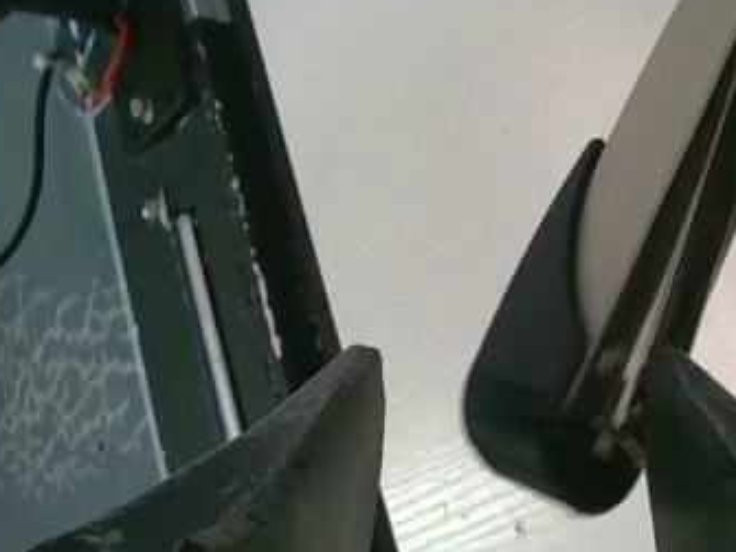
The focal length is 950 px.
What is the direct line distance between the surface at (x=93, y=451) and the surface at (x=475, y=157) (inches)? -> 13.6 in
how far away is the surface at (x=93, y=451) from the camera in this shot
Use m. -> 0.589 m
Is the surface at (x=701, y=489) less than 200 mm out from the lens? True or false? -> True
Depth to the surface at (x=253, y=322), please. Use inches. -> 18.2 in
